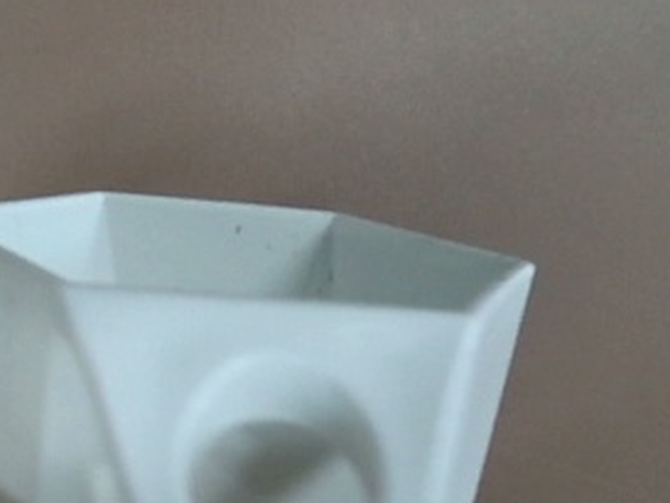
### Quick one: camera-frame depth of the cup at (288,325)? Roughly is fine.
12 centimeters

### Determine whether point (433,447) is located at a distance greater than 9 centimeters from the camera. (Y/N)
Y

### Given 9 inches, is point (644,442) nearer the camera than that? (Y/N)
N

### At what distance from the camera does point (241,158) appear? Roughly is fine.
37 centimeters

